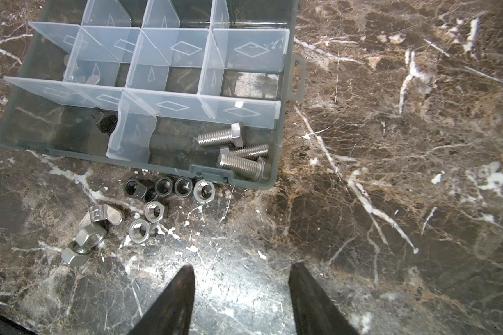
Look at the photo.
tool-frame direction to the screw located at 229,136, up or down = up
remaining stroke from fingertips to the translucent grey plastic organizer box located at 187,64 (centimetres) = 19.9
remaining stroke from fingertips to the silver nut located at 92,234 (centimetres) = 8.6
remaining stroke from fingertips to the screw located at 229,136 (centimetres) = 12.6
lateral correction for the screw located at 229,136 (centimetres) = left 1.2
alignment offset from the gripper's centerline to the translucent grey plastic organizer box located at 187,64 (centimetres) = left 6.4 and up 8.7
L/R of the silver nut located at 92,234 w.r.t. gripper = left
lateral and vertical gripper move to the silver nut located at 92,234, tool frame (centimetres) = left 15.4 and down 6.0
